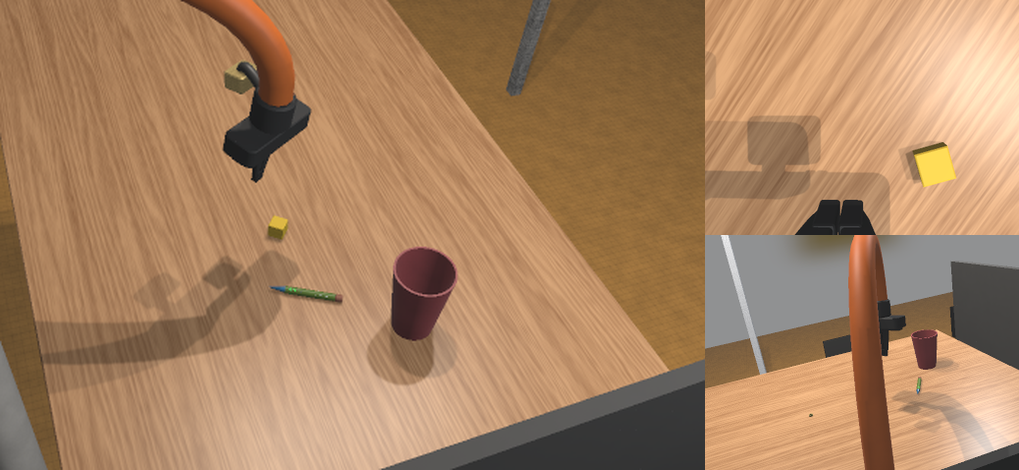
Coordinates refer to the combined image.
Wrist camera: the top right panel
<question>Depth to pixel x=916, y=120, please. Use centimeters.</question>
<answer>26.2 cm.</answer>
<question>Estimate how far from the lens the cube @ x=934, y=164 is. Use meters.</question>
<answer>0.239 m.</answer>
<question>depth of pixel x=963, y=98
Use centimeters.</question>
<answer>25.8 cm.</answer>
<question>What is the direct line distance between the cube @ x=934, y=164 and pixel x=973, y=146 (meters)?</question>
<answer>0.040 m.</answer>
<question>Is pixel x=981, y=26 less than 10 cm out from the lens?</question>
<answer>No.</answer>
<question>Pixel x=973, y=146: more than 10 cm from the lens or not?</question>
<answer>Yes.</answer>
